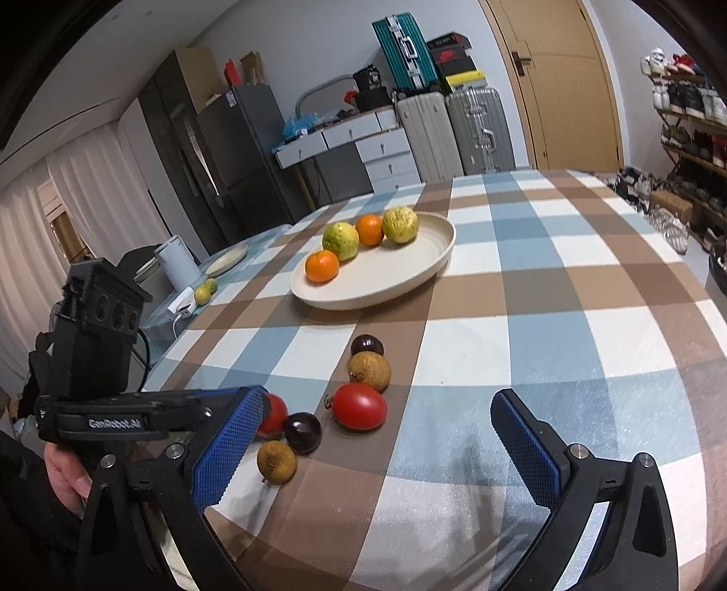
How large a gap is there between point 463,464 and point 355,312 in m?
0.18

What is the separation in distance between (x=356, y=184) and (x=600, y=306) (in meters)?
2.67

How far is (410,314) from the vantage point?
0.805 ft

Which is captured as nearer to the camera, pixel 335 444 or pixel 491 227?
pixel 335 444

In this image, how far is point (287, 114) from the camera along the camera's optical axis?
2.06 metres

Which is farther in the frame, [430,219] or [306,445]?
[430,219]

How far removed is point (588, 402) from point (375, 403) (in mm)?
132

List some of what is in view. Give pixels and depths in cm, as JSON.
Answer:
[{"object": "brown fruit", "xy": [276, 460], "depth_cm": 14.3}, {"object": "held tomato", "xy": [275, 414], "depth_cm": 16.5}, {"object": "white kettle", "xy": [175, 264], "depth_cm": 96.7}, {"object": "small plate", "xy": [227, 262], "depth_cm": 99.7}, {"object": "dark fruit", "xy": [303, 432], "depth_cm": 15.5}, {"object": "green fruit", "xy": [203, 293], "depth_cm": 71.9}]

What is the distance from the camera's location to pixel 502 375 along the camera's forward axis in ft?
0.54

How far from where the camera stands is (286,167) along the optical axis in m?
2.00

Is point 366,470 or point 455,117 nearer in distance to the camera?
point 366,470

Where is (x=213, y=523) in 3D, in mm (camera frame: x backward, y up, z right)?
(-128, -147, -114)

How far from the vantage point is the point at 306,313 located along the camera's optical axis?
12.01 inches

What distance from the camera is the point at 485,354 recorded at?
0.18 metres

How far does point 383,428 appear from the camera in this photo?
0.17 m

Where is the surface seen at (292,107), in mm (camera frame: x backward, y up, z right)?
(-2006, 1952, -790)

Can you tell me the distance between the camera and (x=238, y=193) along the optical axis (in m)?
2.21

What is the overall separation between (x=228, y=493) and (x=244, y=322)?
0.784 feet
